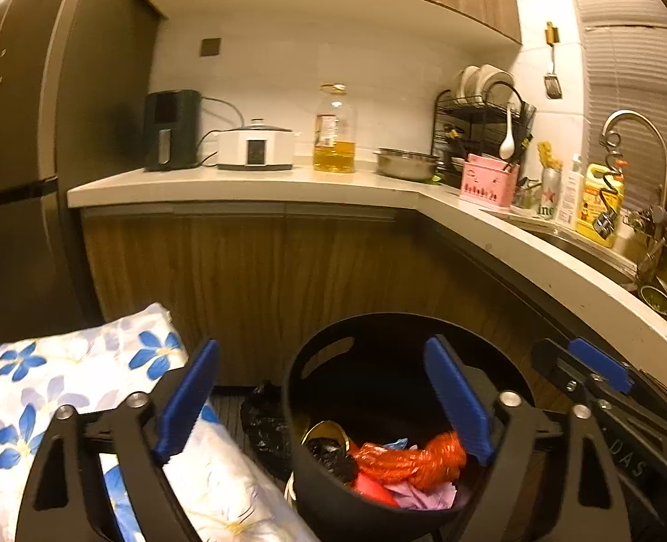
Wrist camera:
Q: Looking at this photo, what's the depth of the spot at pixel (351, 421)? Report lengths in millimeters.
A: 338 millimeters
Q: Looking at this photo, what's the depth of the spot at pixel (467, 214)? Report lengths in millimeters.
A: 503 millimeters
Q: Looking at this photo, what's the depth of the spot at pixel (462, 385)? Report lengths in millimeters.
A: 81 millimeters
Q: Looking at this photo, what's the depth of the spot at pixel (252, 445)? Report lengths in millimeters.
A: 665 millimeters
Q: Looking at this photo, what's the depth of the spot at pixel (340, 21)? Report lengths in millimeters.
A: 911 millimeters
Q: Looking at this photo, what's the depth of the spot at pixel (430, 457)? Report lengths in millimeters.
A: 238 millimeters
